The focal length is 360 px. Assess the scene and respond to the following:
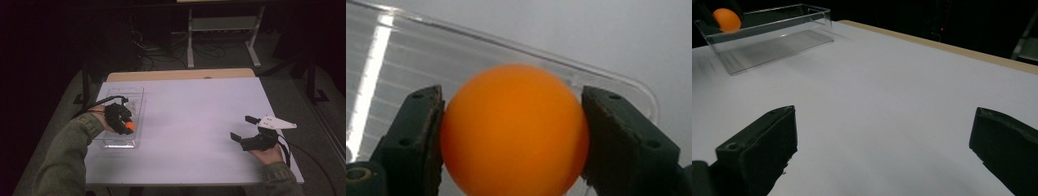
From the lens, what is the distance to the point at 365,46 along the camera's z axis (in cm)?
18.9

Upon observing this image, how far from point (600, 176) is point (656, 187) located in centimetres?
1.5

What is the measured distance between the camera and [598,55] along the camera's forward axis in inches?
7.66

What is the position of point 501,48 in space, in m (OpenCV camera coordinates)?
(-0.010, -0.027, 0.192)

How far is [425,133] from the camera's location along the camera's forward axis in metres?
0.072

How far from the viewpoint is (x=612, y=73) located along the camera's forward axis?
0.641 feet

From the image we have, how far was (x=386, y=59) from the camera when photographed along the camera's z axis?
190 millimetres

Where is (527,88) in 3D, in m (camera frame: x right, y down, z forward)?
(0.002, -0.002, 0.082)

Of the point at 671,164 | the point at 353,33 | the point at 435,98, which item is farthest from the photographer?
the point at 353,33

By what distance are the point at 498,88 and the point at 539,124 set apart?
13 mm

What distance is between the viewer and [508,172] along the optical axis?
2.97 inches

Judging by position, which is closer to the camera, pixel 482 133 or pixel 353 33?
pixel 482 133

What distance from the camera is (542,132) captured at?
0.077m

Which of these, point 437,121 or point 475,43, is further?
point 475,43

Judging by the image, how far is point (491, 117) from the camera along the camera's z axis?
0.077m

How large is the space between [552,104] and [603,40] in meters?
0.123

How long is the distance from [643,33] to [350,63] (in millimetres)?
159

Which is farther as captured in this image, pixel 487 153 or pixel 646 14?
pixel 646 14

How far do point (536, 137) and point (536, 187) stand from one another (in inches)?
0.42

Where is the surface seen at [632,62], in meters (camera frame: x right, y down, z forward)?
(0.059, -0.019, 0.195)

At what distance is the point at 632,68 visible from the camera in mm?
196

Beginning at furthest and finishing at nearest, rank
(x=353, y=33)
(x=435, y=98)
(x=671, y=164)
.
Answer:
(x=353, y=33)
(x=435, y=98)
(x=671, y=164)

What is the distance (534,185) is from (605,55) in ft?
0.432
